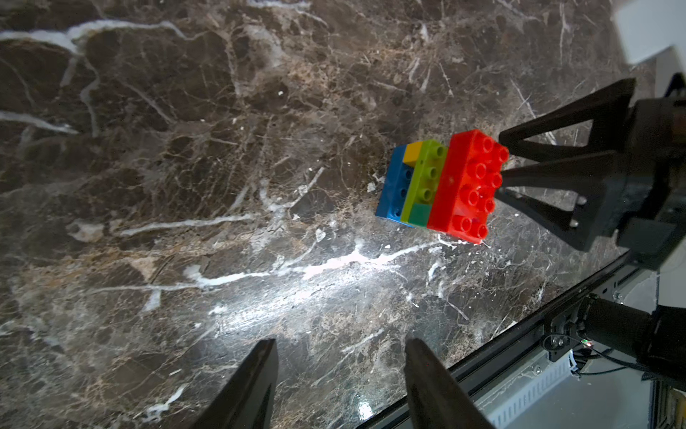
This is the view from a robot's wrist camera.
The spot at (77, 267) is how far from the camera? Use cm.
14.7
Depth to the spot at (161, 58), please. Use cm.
15.4
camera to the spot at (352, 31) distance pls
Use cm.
20.2
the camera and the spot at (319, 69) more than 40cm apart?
No.
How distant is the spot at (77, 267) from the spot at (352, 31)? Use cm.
25.2
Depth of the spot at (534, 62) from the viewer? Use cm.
29.8
